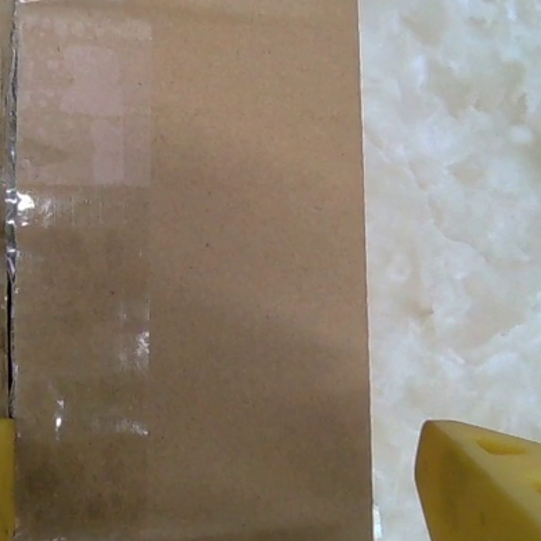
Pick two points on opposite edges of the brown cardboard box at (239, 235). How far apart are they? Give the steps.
Actual size: about 5.8 cm
Opposite edges: (18, 235), (363, 235)
Size in the image = 363 - 18 = 345 px
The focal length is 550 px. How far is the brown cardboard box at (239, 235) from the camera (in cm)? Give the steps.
Depth = focal length * actual size / size in the image = 550 * 5.8 / 345 = 9.2 cm
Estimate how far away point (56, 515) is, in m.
0.083
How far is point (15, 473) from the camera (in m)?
0.088
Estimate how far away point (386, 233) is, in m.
0.301
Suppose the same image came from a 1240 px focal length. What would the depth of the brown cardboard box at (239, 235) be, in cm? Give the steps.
Depth = focal length * actual size / size in the image = 1240 * 5.8 / 345 = 20.8 cm
